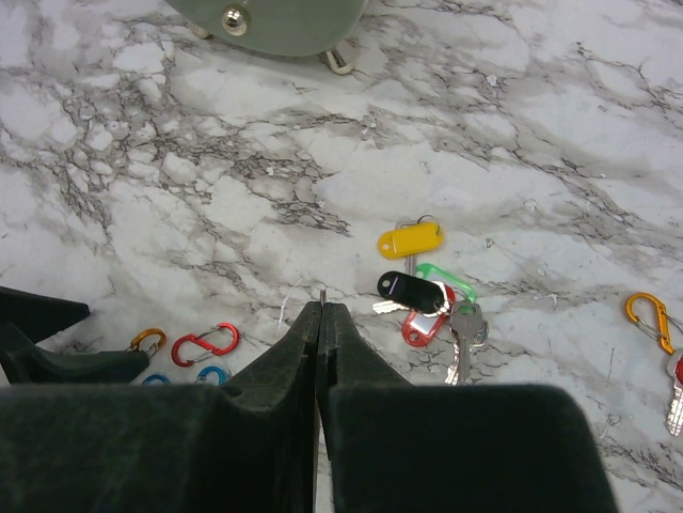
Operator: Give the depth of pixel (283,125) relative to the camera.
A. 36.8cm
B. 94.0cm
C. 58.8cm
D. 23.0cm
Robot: A
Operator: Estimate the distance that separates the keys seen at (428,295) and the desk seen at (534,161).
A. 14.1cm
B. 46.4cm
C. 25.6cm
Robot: A
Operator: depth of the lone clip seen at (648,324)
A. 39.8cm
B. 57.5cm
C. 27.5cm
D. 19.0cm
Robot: C
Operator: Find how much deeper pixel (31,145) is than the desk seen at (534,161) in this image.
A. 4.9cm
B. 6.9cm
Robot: B
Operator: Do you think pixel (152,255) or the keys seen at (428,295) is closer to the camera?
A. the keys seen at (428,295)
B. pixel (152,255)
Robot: A
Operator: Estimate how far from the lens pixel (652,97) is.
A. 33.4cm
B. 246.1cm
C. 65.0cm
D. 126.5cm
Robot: A
